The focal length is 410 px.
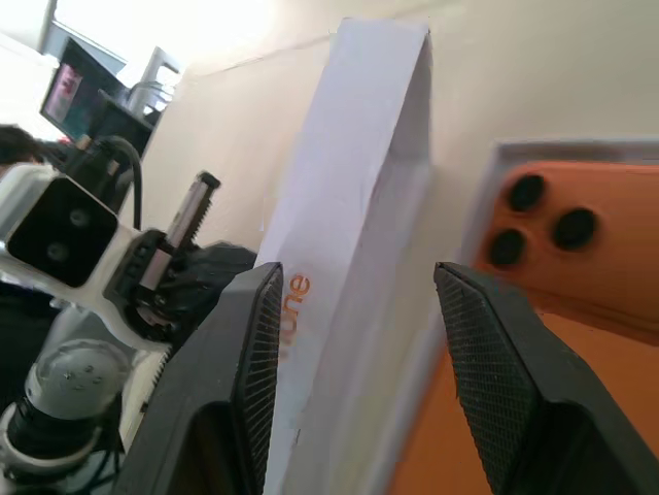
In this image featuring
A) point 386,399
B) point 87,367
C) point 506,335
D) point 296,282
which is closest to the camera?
point 506,335

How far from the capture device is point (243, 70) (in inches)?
18.43

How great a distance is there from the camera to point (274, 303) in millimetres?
90

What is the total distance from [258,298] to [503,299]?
0.151 ft

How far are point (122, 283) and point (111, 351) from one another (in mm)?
100

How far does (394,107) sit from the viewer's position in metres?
0.12

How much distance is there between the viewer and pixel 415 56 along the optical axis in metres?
0.12

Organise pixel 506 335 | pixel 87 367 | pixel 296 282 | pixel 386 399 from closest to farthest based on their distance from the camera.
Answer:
1. pixel 506 335
2. pixel 296 282
3. pixel 386 399
4. pixel 87 367

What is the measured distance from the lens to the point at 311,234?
0.390 feet

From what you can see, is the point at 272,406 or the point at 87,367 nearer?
the point at 272,406

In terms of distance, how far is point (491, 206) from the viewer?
16.8 cm

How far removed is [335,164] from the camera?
12.1 cm

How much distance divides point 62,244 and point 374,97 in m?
0.15

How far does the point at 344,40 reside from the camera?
0.13m

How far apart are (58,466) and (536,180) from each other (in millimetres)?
367

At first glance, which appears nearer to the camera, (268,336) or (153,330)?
(268,336)

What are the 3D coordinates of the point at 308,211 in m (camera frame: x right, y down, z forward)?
(-0.005, -0.010, 0.121)

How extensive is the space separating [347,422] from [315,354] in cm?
9.4

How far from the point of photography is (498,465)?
0.221ft

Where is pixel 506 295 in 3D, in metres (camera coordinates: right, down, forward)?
(0.035, 0.009, 0.077)

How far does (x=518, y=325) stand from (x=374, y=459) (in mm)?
127

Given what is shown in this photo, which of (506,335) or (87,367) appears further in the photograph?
(87,367)

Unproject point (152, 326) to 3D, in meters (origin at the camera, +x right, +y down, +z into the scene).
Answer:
(-0.087, 0.040, 0.205)
